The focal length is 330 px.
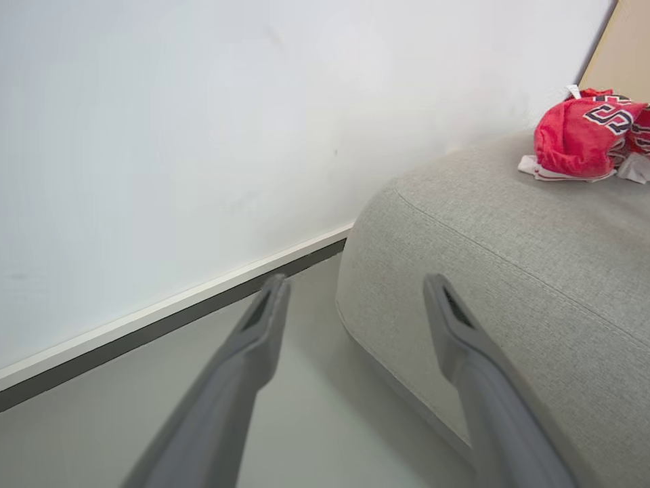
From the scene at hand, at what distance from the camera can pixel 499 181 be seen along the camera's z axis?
0.375m

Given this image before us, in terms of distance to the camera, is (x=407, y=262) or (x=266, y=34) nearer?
(x=407, y=262)

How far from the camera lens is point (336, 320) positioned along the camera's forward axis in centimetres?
64.3

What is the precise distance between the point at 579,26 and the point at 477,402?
144.8 cm

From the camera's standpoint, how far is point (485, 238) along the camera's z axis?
1.061 ft

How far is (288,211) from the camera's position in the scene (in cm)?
63.2

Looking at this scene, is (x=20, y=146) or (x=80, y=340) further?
(x=80, y=340)

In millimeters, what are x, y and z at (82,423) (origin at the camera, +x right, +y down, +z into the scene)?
(-336, 249, 458)

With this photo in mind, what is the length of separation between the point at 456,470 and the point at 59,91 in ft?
2.165

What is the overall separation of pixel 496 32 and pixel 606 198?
60.4cm

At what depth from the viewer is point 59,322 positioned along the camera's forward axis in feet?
1.513

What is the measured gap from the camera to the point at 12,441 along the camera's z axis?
43.0cm

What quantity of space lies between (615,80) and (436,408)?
125.4 cm

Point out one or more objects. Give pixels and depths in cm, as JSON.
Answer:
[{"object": "dark baseboard", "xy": [120, 346], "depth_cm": 53.8}]

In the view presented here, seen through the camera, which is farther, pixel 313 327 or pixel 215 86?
pixel 313 327

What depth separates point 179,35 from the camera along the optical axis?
1.260ft

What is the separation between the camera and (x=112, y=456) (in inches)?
16.88

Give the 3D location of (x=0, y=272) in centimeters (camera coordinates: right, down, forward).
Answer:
(-37.0, 3.2, 38.7)
